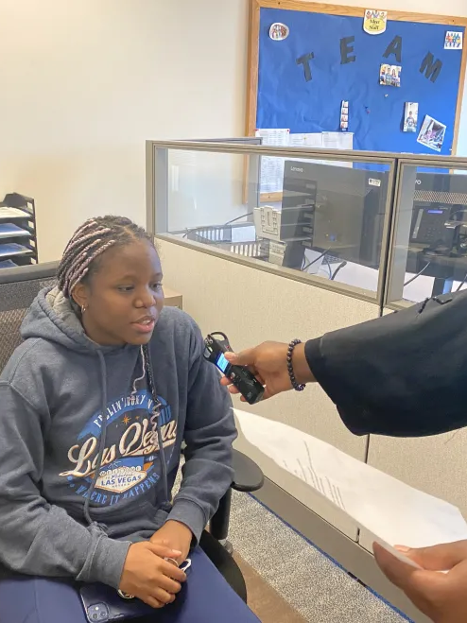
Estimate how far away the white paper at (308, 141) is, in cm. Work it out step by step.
Opposite edges: (289, 140), (322, 140)
Physical size ≈ 17.9 cm
Size in pixels = 322 - 289 = 33 px
Focal length ≈ 610 px
Distance from the camera = focal length · physical size / size in pixels = 610 · 17.9 / 33 = 330.9 cm
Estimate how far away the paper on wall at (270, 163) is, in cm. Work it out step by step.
Opposite edges: (272, 128), (276, 192)
Physical size ≈ 30.9 cm
Size in pixels = √((276 - 272)² + (192 - 128)²) = 64 px
Distance from the camera = focal length · physical size / size in pixels = 610 · 30.9 / 64 = 294.5 cm
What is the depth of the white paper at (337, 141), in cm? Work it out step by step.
Opposite edges: (322, 140), (353, 141)
Physical size ≈ 17.4 cm
Size in pixels = √((353 - 322)² + (141 - 140)²) = 31 px
Distance from the camera = focal length · physical size / size in pixels = 610 · 17.4 / 31 = 342.4 cm
